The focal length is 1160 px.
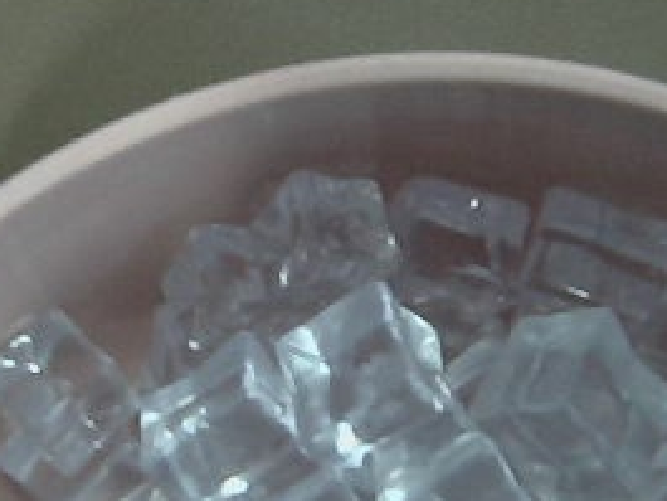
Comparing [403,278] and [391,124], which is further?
[403,278]

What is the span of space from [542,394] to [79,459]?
0.257ft

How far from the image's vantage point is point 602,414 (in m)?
0.19

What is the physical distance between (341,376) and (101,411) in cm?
4.2

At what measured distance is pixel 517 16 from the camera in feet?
0.80

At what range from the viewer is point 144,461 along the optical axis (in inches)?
7.52

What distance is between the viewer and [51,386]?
0.640 feet

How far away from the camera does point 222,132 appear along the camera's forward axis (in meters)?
0.15

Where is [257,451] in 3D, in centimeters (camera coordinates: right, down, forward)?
(-1.2, 3.2, 18.6)

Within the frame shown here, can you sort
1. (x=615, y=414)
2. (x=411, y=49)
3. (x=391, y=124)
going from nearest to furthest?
(x=391, y=124), (x=615, y=414), (x=411, y=49)

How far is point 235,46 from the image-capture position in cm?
24.2

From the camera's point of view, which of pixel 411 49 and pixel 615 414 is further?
pixel 411 49

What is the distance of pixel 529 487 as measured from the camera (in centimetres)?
18.7

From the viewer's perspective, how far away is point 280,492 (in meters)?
0.19

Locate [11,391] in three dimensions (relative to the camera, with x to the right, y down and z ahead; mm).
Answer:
(-54, 24, 193)

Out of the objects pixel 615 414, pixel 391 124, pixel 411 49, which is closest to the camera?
pixel 391 124

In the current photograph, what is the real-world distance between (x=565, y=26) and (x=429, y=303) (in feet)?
0.27

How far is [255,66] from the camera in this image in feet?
0.79

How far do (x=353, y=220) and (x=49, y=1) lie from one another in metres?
0.09

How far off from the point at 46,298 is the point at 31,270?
1.7cm

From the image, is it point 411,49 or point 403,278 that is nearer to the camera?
point 403,278

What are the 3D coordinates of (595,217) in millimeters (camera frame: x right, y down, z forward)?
(42, -5, 191)
